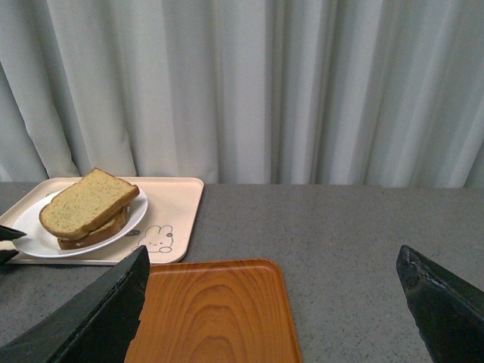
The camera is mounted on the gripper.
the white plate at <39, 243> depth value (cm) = 52.3
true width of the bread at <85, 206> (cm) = 14.3
